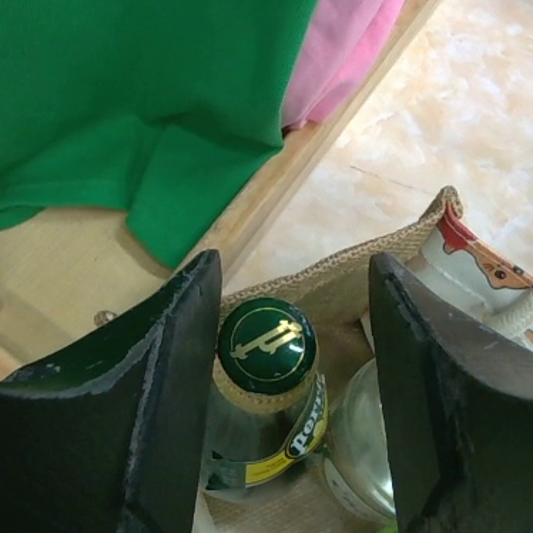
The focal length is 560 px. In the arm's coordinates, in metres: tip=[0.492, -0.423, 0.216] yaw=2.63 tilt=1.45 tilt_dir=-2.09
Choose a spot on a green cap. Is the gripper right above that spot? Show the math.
Green cap: pixel (267, 339)
Spot straight below the gripper: (280, 415)
Gap right in the picture ~ -0.007 m
Gap up in the picture ~ -0.020 m, after correcting for the viewing angle (in raw pixels, the point is above the landing spot)
Picture right, in the arm's axes = (cos(yaw), sin(yaw)) = (cos(2.63), sin(2.63)) = (-0.872, 0.490)
Picture up, in the arm's axes = (-sin(yaw), cos(yaw)) = (-0.490, -0.872)
Move = gap right * picture right + gap up * picture up = -0.007 * (-0.872, 0.490) + (-0.020) * (-0.490, -0.872) = (0.016, 0.014) m
New position = tip + move = (0.492, -0.423) + (0.016, 0.014) = (0.508, -0.409) m
Distance to move = sqrt(0.016**2 + 0.014**2) = 0.021 m
Lined up (within 0.02 m)? 0.021 >= 0.02, so no
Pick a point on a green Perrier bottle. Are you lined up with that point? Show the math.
Green Perrier bottle: pixel (267, 396)
Spot straight below the gripper: (280, 415)
Gap right in the picture ~ -0.006 m
Gap up in the picture ~ -0.032 m, after correcting for the viewing angle (in raw pixels, the point is above the landing spot)
Picture right, in the arm's axes = (cos(yaw), sin(yaw)) = (cos(2.63), sin(2.63)) = (-0.872, 0.490)
Picture up, in the arm's axes = (-sin(yaw), cos(yaw)) = (-0.490, -0.872)
Move = gap right * picture right + gap up * picture up = -0.006 * (-0.872, 0.490) + (-0.032) * (-0.490, -0.872) = (0.021, 0.025) m
New position = tip + move = (0.492, -0.423) + (0.021, 0.025) = (0.513, -0.398) m
Distance to move = sqrt(0.021**2 + 0.025**2) = 0.033 m
Lined up (within 0.02 m)? 0.033 >= 0.02, so no
